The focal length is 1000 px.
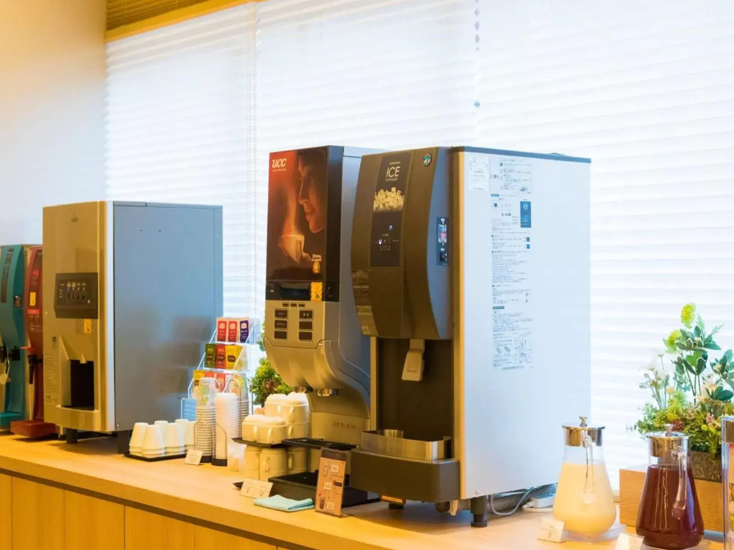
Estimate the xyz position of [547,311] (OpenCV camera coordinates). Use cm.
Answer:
(43, 9, 237)

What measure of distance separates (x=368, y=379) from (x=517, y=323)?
1.59 ft

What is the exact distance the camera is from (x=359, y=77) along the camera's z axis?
3.39 m

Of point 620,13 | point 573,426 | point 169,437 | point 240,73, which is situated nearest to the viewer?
point 573,426

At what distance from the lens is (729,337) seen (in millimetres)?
2404

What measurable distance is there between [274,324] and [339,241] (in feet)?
0.99

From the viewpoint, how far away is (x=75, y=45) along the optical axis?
170 inches

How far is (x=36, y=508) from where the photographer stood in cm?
319

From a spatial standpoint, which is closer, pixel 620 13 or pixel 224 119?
pixel 620 13

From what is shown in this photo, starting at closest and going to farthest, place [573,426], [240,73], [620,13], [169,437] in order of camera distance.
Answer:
[573,426] < [620,13] < [169,437] < [240,73]

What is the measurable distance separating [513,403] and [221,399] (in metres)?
1.16

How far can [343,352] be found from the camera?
255 cm

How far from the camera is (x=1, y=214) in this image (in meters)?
4.00

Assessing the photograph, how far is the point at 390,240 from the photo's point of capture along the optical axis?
2.23 metres

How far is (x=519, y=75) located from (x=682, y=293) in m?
0.81

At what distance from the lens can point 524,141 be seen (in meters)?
2.85

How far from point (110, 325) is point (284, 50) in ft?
3.88

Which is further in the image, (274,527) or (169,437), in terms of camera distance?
(169,437)

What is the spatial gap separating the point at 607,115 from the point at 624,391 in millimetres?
734

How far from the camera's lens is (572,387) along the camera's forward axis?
8.00 feet

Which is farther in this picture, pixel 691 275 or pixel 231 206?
pixel 231 206

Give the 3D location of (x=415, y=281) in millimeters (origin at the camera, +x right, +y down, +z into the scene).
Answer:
(106, 14, 2174)

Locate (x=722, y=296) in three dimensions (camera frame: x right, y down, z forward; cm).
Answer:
(86, 5, 241)
